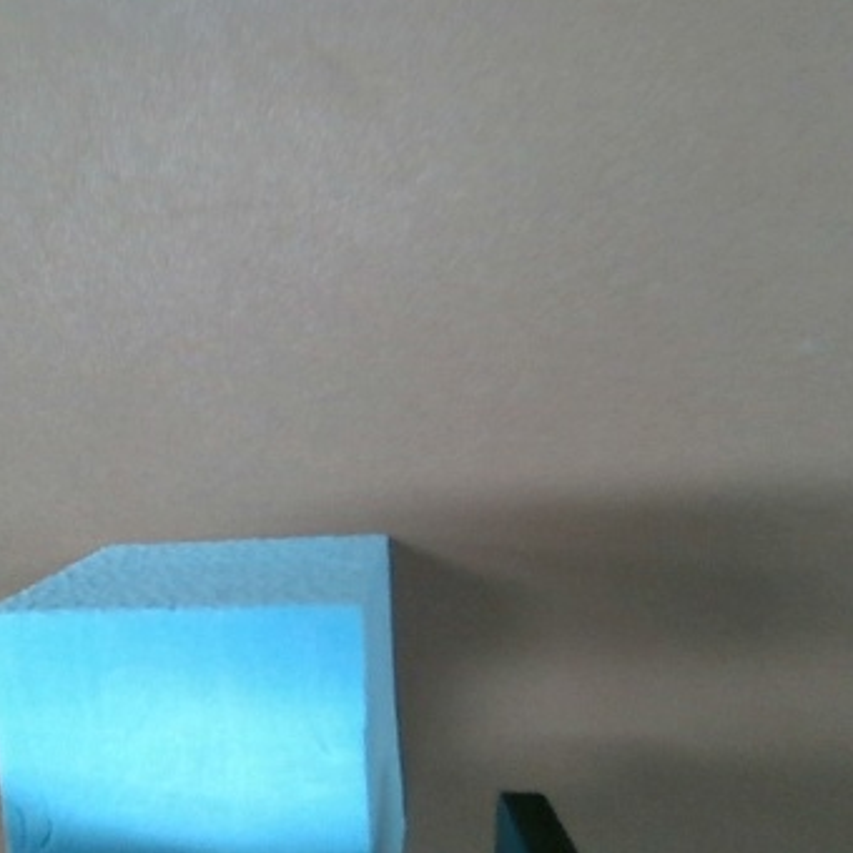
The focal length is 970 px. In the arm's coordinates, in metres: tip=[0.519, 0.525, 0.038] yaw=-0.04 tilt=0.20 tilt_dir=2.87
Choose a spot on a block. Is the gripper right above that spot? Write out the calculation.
Block: at (189, 756)
Going straight down, the gripper lands at: (218, 811)
Gap right in the image ~ 0.003 m
Gap up in the image ~ 0.021 m
Image right, in the arm's axes = (cos(yaw), sin(yaw)) = (cos(-0.04), sin(-0.04)) = (0.999, -0.040)
Image up, in the arm's axes = (-sin(yaw), cos(yaw)) = (0.040, 0.999)
Move = gap right * image right + gap up * image up = 0.003 * (0.999, -0.040) + 0.021 * (0.040, 0.999) = (0.004, 0.021) m
New position = tip + move = (0.519, 0.525) + (0.004, 0.021) = (0.523, 0.546) m
Distance to move = sqrt(0.004**2 + 0.021**2) = 0.021 m
Lined up (within 0.02 m)? 0.021 >= 0.02, so no
